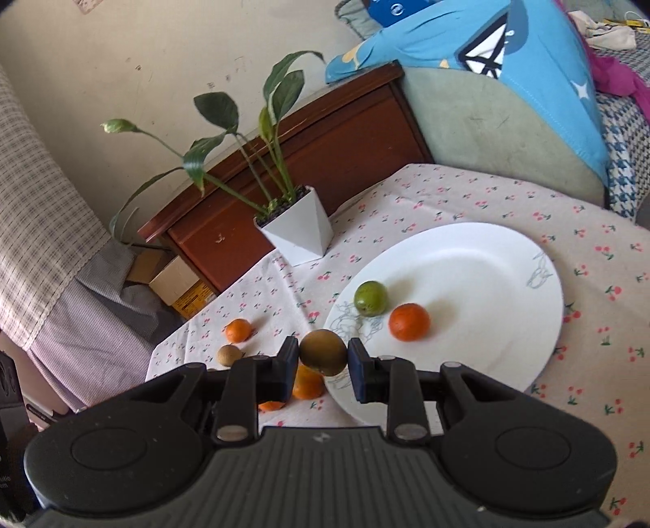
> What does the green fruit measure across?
around 30 mm
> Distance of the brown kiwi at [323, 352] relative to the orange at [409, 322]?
around 101 mm
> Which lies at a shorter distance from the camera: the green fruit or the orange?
the orange
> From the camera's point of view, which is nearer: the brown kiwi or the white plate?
the brown kiwi
